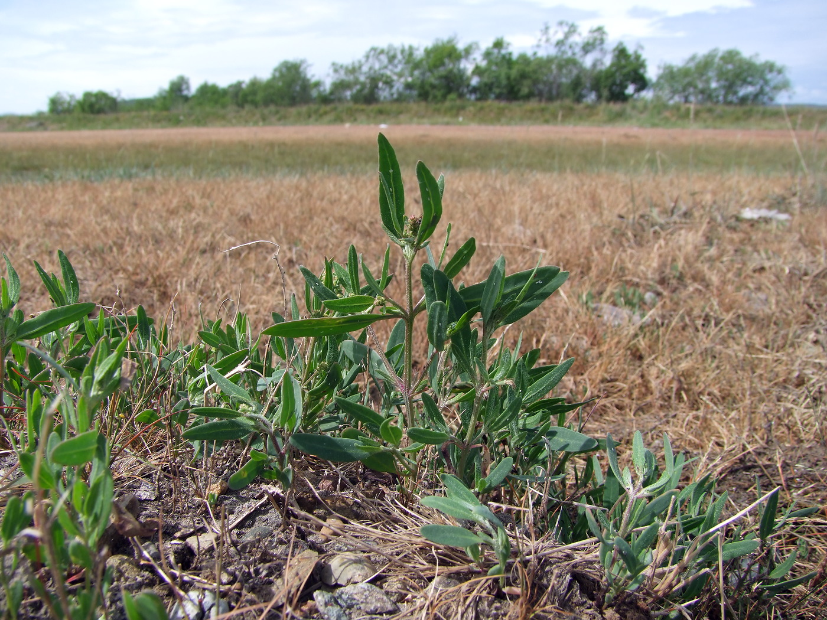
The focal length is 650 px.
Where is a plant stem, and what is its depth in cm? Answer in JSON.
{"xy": [409, 341], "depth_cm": 30.2}
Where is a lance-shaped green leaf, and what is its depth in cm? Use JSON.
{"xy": [324, 326], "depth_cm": 27.5}
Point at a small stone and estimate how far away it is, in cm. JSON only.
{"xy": [347, 570], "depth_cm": 28.4}
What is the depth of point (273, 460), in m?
0.31
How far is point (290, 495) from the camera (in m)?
0.31
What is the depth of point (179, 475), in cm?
33.0
